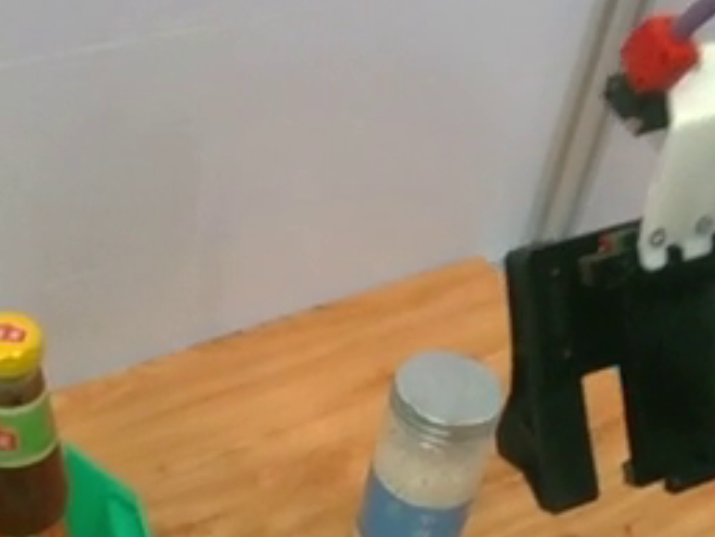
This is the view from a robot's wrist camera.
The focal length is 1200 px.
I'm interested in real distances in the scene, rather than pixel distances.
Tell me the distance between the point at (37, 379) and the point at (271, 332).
Estimated: 13.2 inches.

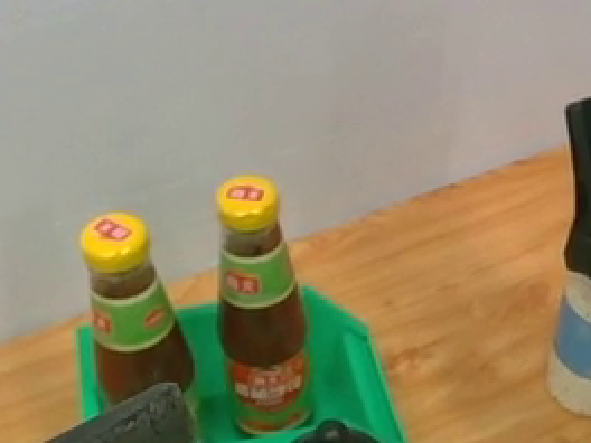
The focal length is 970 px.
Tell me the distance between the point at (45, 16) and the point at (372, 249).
Estimated: 11.8 inches.

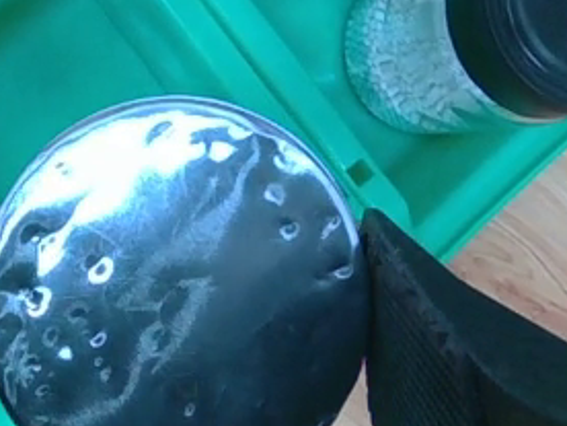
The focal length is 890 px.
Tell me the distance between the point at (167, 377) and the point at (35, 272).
Estimated: 0.9 inches.

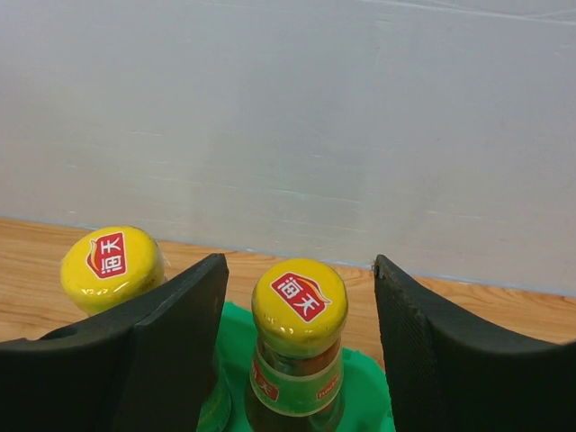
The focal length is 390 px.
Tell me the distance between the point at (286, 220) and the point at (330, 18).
Estimated: 6.8 inches.

